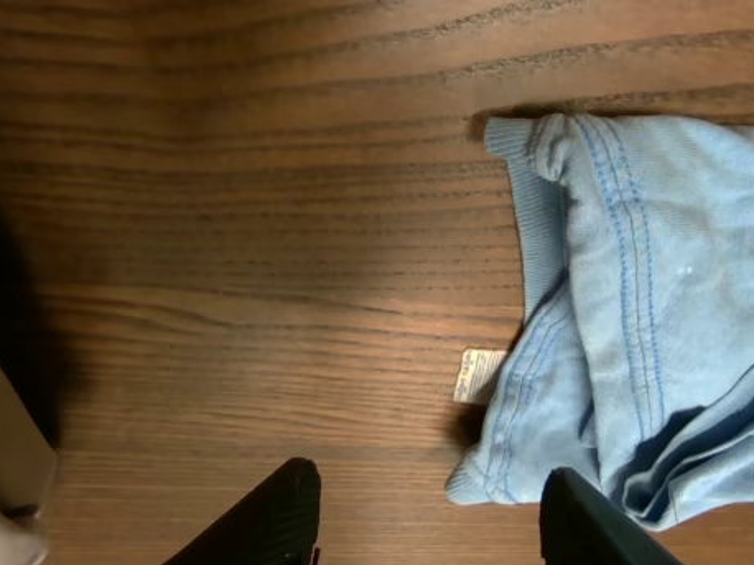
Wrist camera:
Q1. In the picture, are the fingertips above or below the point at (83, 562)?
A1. Above.

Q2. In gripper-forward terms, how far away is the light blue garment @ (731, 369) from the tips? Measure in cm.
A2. Approximately 11.1 cm.

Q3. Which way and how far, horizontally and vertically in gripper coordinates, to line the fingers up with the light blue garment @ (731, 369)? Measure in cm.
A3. 12.2 cm right and 4.9 cm down.

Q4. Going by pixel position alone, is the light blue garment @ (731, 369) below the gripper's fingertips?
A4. No.

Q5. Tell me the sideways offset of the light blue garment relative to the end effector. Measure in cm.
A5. 12.2 cm right.

